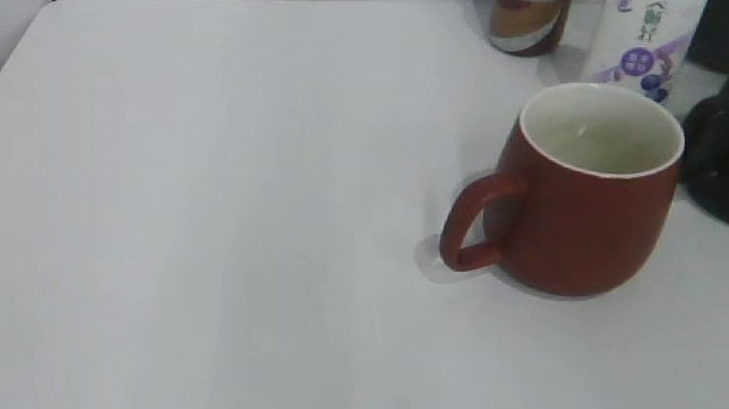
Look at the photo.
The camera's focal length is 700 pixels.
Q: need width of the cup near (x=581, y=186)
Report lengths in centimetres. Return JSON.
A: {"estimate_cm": 8.5}
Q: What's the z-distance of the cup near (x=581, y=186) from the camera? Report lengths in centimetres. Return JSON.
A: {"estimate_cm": 32.6}
